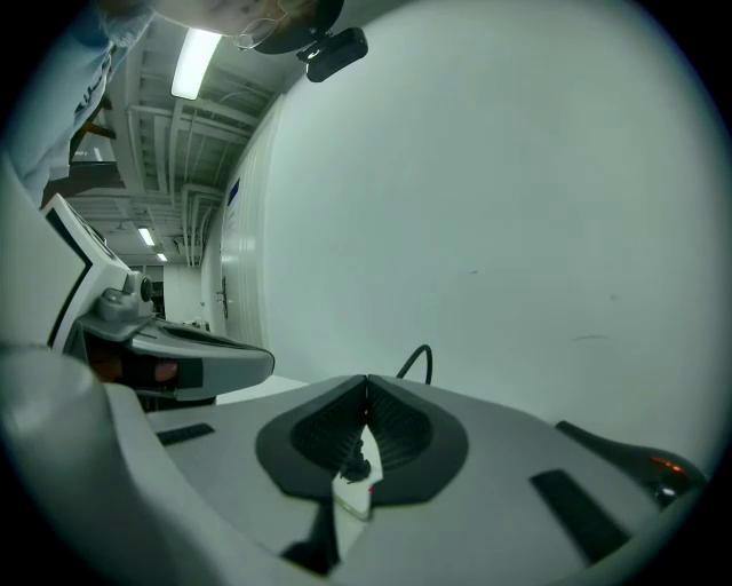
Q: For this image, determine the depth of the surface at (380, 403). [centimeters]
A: 8.8 cm
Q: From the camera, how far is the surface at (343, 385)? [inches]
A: 3.6 in
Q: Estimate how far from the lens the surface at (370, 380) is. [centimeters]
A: 9.8 cm
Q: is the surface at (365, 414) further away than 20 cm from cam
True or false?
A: false
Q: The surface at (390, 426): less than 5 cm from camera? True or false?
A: false
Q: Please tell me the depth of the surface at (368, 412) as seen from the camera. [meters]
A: 0.097 m
